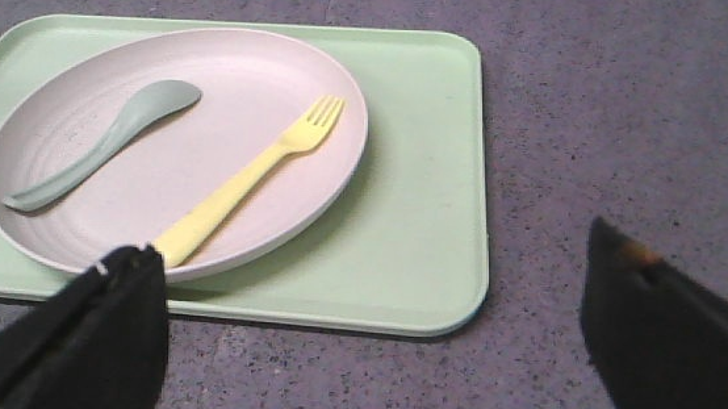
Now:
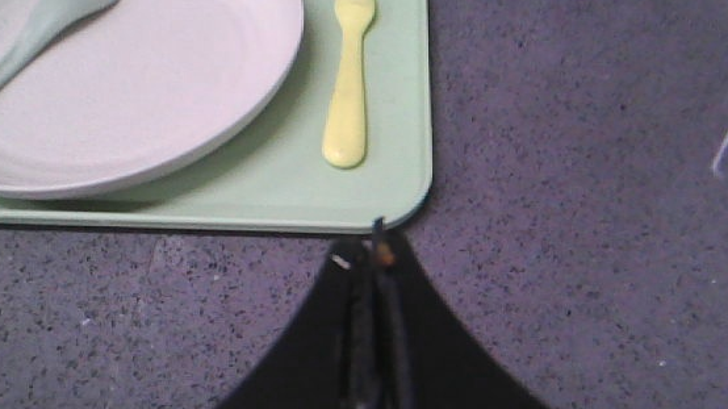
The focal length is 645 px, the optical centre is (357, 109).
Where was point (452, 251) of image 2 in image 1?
[508, 359]
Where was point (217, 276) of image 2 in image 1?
[278, 370]
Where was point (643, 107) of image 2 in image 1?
[696, 225]
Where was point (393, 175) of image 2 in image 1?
[449, 279]
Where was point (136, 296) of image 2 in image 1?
[200, 384]
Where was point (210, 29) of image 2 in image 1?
[279, 131]
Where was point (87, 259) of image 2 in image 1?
hidden
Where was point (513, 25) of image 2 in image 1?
[565, 139]
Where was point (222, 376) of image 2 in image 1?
out of view
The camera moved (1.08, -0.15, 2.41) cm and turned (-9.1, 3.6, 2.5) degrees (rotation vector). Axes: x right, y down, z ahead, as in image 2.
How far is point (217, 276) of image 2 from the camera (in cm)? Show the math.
Match in image 1: (278, 370)
Lens distortion: small
Corrected for the turn = (278, 370) rotated by (9.1, -3.6, -2.5) degrees = (250, 263)
Parallax in x = 250 - 217 = 33 px
Pixels from centre = 250 - 357 = -107 px
Depth = (focal length · move right - pixels from centre · move ahead) / parallax = (645 · 1.08 - (-107) · 2.41) / 33 = (696.6 - (-257.87)) / 33 = 954.47 / 33 = 28.9 cm
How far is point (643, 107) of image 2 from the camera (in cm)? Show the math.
Match in image 1: (696, 225)
Lens distortion: small
Corrected for the turn = (696, 225) rotated by (9.1, -3.6, -2.5) degrees = (644, 106)
Parallax in x = 644 - 643 = 1 px, too small to triangulate
Depth ≈ 36.0 cm
